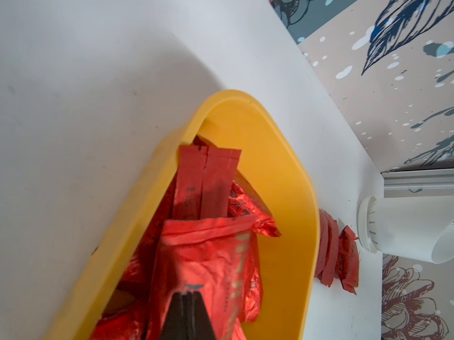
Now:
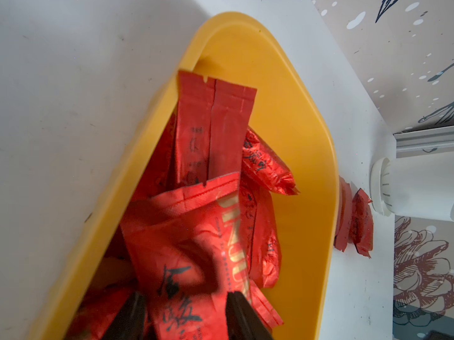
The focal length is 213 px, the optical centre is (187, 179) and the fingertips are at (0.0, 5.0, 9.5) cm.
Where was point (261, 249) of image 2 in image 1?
[244, 286]
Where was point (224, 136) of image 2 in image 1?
[214, 192]
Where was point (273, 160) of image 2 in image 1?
[256, 208]
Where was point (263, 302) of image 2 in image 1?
out of view
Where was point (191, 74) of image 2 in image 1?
[189, 146]
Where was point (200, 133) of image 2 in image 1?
[194, 191]
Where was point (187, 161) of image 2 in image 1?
[182, 215]
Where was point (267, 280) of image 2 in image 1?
[249, 314]
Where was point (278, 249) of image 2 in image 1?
[260, 286]
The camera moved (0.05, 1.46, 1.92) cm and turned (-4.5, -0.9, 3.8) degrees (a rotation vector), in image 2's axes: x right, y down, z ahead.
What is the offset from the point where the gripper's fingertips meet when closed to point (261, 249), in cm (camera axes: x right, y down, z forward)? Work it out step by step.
Same point in image 1: (244, 286)
Lens distortion: small, but non-square pixels can throw off triangulation
Depth ≈ 15.4 cm
Right of the camera ≈ 5.3 cm
Down from the camera ≈ 4.8 cm
From the fingertips = (right, down, depth) − fingertips = (5.3, 4.8, 15.4) − (0.0, 5.0, 9.5) = (5.3, -0.2, 5.9) cm
Is that point where the fingertips would close? no
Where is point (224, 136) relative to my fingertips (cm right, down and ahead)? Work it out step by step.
Same point in image 1: (214, 192)
Lens distortion: small, but non-square pixels can throw off triangulation
Depth ≈ 9.8 cm
Right of the camera = (x − centre x) × depth / focal length = (224 − 187) × 9.8 / 213 = 1.7 cm
Down from the camera = (y − centre y) × depth / focal length = (136 − 179) × 9.8 / 213 = -2.0 cm
From the fingertips = (right, down, depth) − fingertips = (1.7, -2.0, 9.8) − (0.0, 5.0, 9.5) = (1.7, -7.0, 0.3) cm
Is that point where the fingertips would close? no
